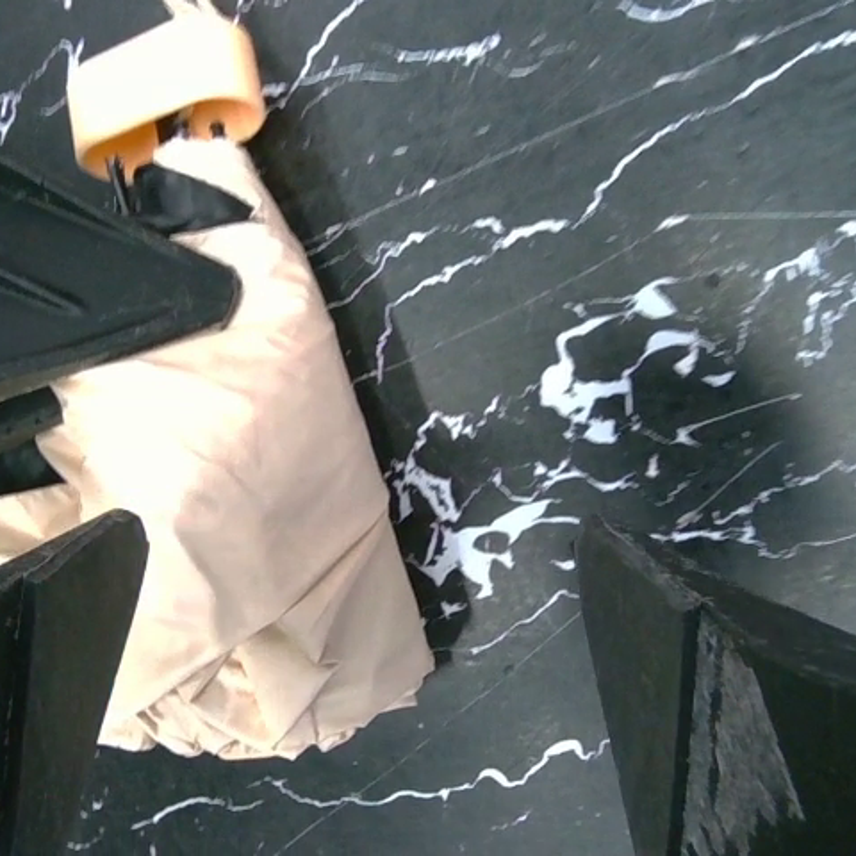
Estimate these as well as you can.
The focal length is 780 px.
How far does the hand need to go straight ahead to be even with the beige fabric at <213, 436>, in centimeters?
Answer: 2.6 cm.
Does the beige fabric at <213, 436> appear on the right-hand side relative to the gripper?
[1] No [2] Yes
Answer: 1
